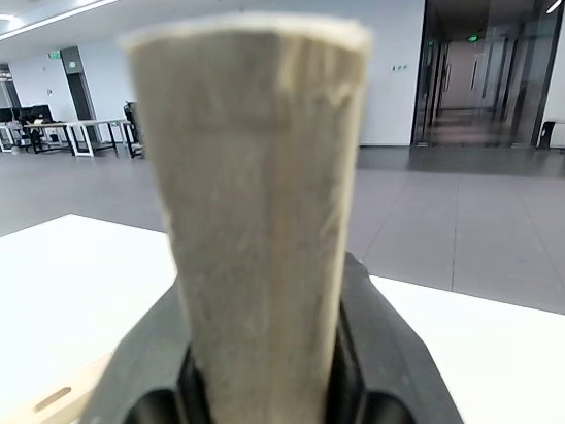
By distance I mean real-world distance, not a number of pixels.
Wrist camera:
### Between point [1, 287] and point [46, 369], what's the distance?
~25.4 centimetres

### Is point [164, 85] nearer the camera than point [529, 387], or is it the reverse?
Point [164, 85]

### Which is nearer to us in this shot, point [46, 369] or point [232, 80]?
Point [232, 80]

